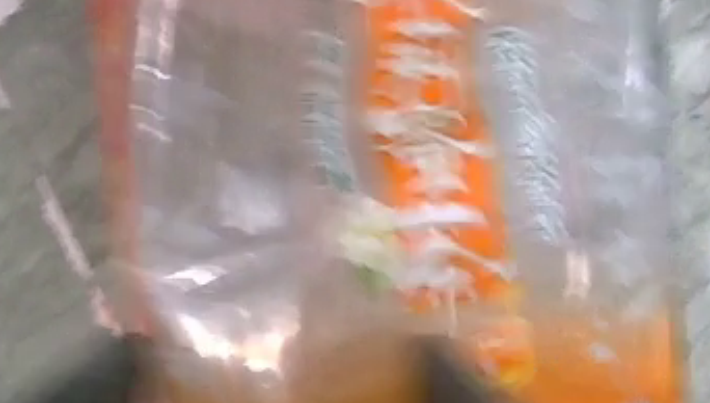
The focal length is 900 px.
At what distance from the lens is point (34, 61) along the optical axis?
0.639 ft

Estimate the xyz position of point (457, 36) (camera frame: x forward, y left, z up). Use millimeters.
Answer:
(156, -17, 28)

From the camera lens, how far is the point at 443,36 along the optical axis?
0.509 ft

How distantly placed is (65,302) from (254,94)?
0.08 m

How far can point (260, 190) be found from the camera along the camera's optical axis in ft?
0.47

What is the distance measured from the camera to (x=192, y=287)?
0.14 meters

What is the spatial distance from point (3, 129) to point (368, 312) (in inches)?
3.86

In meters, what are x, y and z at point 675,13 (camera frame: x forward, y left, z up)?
(0.260, -0.090, 0.053)

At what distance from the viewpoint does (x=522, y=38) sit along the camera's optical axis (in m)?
0.16

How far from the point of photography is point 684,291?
0.852 ft

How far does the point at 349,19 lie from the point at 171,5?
2.9 cm

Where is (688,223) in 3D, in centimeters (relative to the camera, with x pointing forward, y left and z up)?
(26.1, -9.5, -0.7)

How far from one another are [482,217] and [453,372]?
0.04 m

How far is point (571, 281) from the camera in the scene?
0.538 ft

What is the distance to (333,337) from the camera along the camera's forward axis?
0.14 m

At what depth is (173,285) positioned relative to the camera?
0.14m
